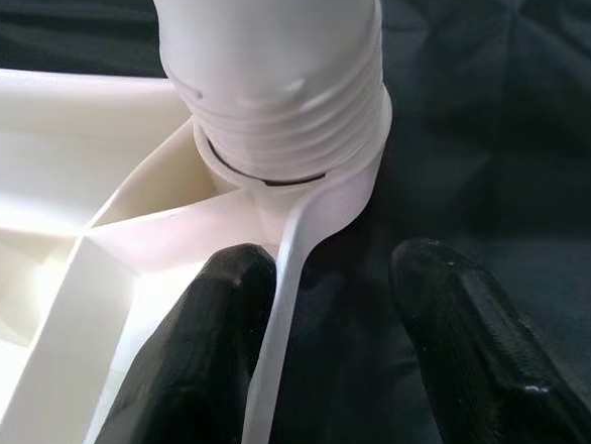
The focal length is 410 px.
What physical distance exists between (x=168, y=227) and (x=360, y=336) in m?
0.07

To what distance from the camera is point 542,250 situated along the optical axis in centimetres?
12.7

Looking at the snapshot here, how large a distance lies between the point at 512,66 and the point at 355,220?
0.322 feet

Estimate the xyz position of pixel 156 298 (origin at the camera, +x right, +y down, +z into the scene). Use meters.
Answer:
(-0.051, 0.028, 0.147)

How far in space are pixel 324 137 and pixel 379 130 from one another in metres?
0.03

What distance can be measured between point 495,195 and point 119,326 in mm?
139

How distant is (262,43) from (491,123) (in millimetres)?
112

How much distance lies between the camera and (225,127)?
3.75 inches

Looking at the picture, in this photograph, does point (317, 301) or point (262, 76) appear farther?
point (317, 301)

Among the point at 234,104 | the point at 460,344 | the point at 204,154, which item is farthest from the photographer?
the point at 204,154

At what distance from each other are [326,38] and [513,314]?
62mm

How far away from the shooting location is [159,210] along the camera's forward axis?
13.8 cm

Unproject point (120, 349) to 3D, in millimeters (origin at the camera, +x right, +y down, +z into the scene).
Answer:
(-61, 45, 139)

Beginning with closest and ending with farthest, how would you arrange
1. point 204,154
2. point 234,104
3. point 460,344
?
point 460,344 < point 234,104 < point 204,154

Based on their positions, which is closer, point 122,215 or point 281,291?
point 281,291

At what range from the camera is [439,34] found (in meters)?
0.18

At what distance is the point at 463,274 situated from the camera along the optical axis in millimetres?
71

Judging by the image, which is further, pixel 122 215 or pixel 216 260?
pixel 122 215

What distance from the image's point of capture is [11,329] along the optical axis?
0.16 metres

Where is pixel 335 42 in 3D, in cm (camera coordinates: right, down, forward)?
(0.8, -3.7, 8.4)

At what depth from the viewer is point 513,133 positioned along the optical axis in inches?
5.91

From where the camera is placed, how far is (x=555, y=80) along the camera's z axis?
0.521 ft

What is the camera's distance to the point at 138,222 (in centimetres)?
12.5
